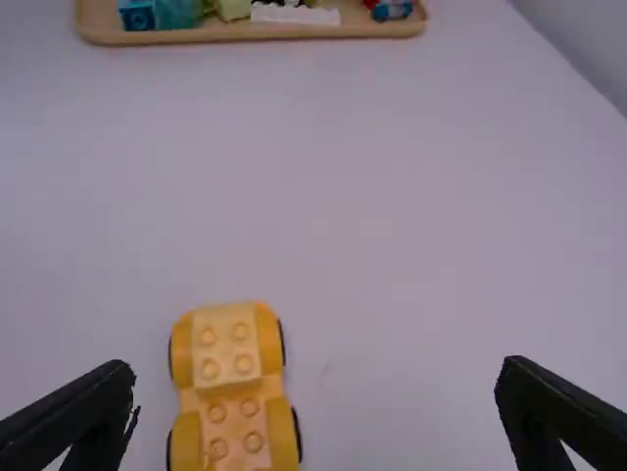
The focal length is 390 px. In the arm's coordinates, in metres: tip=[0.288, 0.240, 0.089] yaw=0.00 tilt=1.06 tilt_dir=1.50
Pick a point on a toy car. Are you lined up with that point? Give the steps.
Toy car: at (236, 424)
Where the gripper would land, going straight down: (293, 438)
Offset right in the picture ≈ -0.027 m
Offset up in the picture ≈ 0.007 m
Picture right, in the arm's axes = (cos(yaw), sin(yaw)) = (cos(0.00), sin(0.00)) = (1.000, 0.000)
Picture up, in the arm's axes = (-sin(yaw), cos(yaw)) = (0.000, 1.000)
Move = offset right * picture right + offset up * picture up = -0.027 * (1.000, 0.000) + 0.007 * (0.000, 1.000) = (-0.027, 0.007) m
Goal = tip + move = (0.288, 0.240) + (-0.027, 0.007) = (0.261, 0.247) m
Length of the move = sqrt((-0.027)^2 + 0.007^2) = 0.028 m
Lined up (within 0.02 m)? 0.028 >= 0.02, so no
